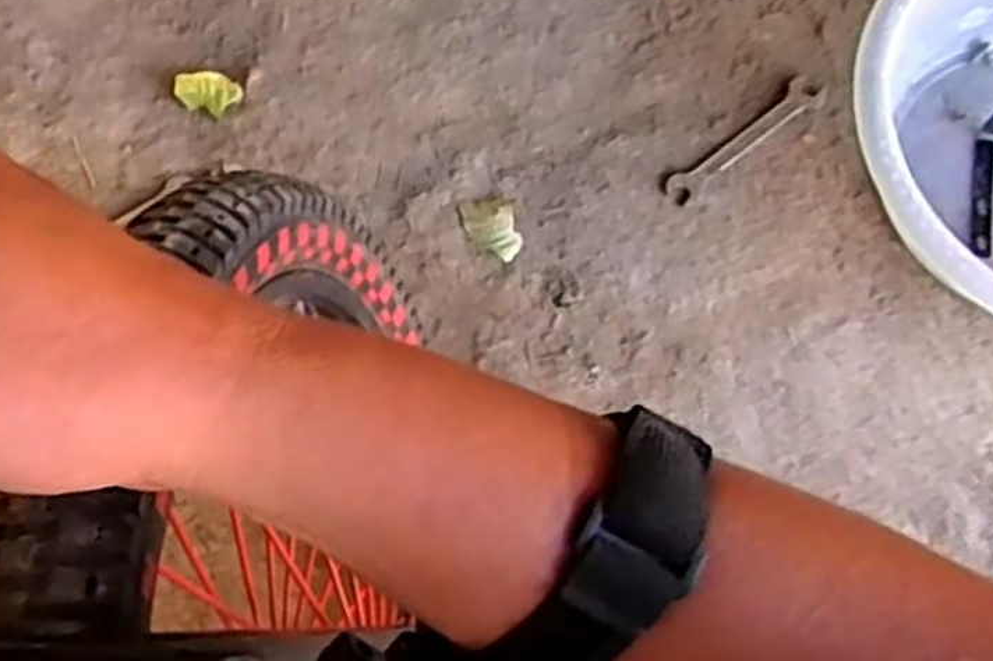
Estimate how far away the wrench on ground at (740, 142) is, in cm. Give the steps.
Endpoints: (663, 195), (816, 84)
Actual size ≈ 15.0 cm
Apparent size = √((816 - 663)² + (195 - 84)²) = 189 px
Focal length ≈ 1070 px
Depth = focal length · actual size / apparent size = 1070 · 15.0 / 189 = 84.9 cm
